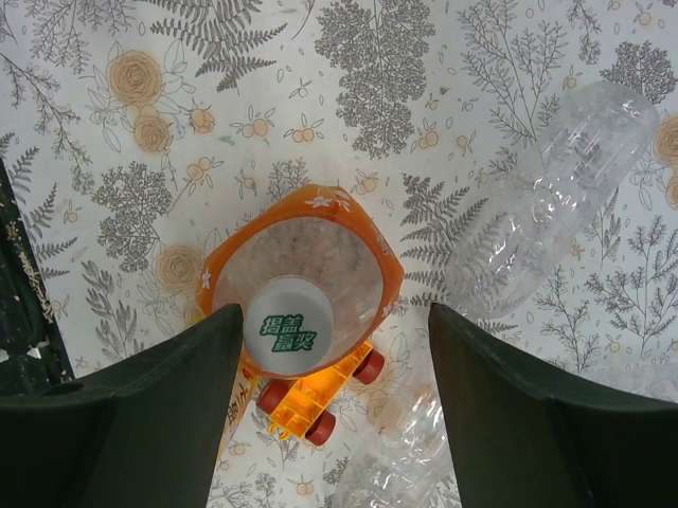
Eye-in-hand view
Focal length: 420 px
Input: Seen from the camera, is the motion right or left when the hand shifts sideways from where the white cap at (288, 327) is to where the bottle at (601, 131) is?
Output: right
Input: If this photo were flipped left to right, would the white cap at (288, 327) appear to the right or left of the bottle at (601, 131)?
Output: right
